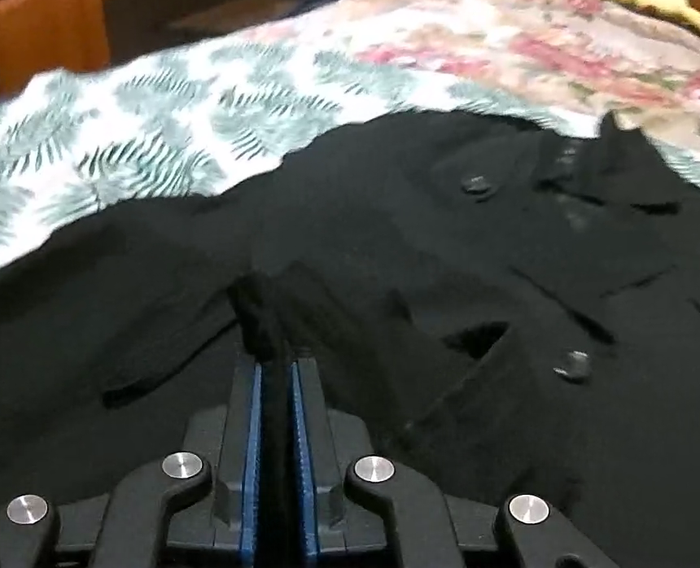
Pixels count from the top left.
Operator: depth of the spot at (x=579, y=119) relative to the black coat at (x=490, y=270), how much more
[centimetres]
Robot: 26.1
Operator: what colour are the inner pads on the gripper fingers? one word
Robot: Blue
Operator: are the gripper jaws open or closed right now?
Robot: The jaws are nearly closed, with just a narrow gap between them.
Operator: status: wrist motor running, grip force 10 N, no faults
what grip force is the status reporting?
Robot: 10 N
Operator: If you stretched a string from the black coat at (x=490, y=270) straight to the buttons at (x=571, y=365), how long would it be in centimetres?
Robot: 9.0
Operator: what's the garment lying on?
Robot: It's lying on a white fabric with a green leaf print.
